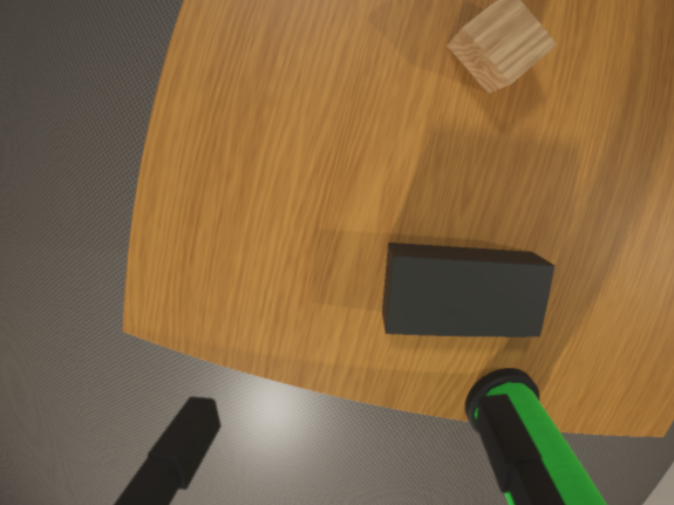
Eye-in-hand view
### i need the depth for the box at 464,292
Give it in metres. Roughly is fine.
0.34 metres.

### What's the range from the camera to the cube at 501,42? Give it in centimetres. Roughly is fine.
28 centimetres.

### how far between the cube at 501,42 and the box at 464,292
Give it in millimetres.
219 millimetres.

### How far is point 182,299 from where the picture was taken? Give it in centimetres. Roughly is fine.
42 centimetres.

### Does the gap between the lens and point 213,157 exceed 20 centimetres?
Yes.

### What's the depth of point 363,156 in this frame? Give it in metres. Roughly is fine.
0.37 metres.

